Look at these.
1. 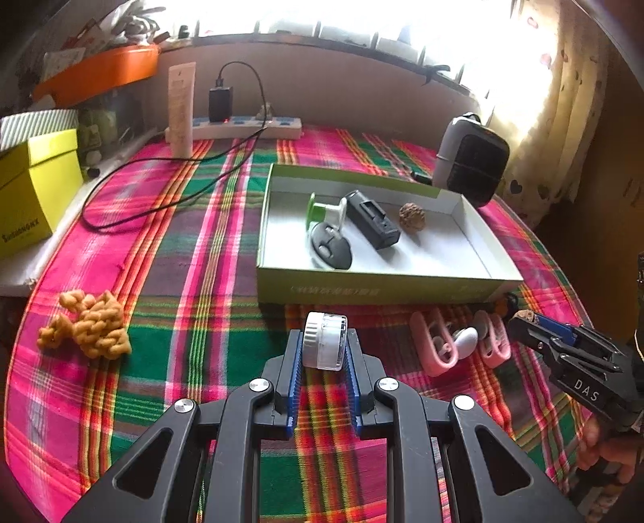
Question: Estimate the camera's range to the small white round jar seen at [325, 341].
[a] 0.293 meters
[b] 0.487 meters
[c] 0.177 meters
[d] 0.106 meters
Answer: [d]

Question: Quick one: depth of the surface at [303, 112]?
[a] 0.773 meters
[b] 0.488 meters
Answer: [b]

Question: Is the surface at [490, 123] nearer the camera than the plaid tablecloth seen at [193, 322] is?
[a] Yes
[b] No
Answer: [b]

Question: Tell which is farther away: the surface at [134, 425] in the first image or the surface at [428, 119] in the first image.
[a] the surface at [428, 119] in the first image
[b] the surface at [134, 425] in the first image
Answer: [a]

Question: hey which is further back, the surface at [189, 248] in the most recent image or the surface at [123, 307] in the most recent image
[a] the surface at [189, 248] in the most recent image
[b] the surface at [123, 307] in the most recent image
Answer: [a]

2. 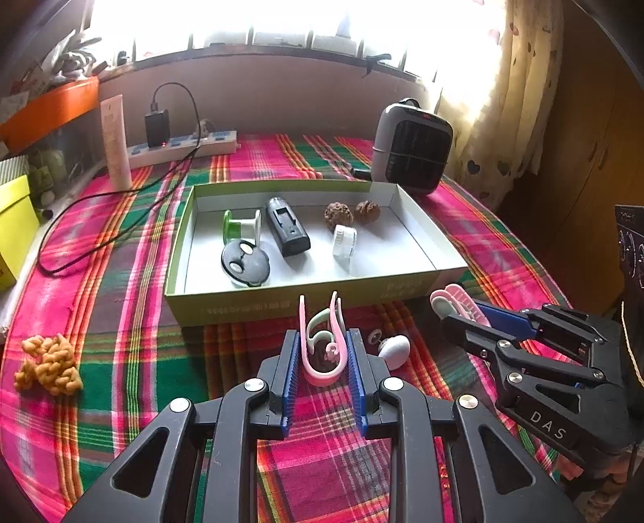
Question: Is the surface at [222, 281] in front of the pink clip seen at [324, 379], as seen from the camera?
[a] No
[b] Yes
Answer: [a]

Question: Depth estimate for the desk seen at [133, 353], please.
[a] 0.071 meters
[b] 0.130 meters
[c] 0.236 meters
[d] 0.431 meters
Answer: [b]

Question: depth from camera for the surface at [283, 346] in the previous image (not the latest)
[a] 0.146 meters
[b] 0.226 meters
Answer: [a]

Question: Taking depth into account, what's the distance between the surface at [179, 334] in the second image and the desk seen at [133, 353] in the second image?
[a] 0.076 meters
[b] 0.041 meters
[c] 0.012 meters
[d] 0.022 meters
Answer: [b]

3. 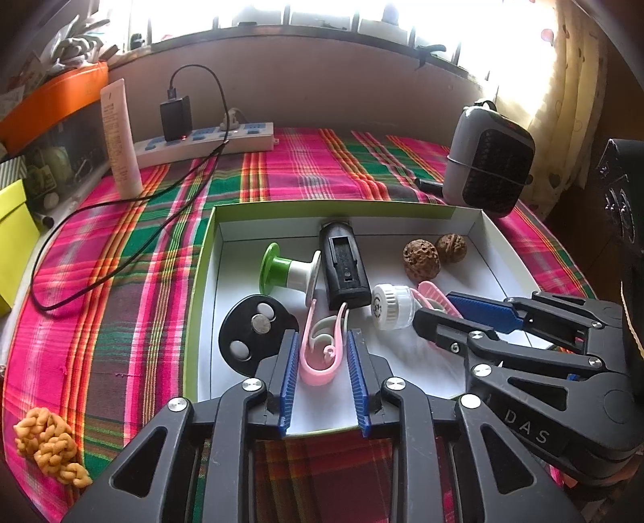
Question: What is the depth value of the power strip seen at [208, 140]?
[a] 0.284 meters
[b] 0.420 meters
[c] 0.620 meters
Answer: [a]

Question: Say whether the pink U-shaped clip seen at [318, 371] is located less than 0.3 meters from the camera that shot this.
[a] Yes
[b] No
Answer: [a]

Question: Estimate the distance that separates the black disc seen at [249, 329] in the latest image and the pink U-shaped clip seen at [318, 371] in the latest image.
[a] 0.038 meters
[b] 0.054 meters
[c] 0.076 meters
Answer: [a]

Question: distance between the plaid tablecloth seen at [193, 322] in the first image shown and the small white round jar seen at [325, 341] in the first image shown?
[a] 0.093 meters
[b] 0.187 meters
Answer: [a]

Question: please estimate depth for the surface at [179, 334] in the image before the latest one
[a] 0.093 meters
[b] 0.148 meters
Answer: [b]

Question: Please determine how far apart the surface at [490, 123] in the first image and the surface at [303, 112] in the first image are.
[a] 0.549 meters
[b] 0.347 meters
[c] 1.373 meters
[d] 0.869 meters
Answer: [a]

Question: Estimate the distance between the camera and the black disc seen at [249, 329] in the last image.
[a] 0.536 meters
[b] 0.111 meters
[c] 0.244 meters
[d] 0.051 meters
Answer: [b]

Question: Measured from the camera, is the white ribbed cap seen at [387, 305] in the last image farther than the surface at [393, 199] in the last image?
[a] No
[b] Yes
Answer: [a]

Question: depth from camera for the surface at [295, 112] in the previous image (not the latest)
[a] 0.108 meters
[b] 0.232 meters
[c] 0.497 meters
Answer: [c]

